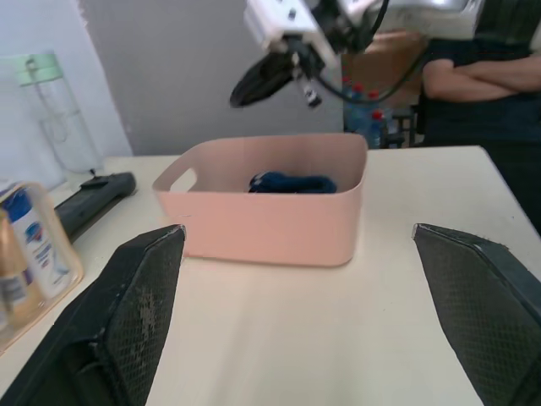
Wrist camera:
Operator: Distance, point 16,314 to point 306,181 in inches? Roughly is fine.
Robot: 13 inches
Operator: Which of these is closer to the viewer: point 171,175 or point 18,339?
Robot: point 18,339
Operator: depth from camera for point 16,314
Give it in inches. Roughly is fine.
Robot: 13 inches
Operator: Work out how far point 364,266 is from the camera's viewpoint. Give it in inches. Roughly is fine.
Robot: 14 inches
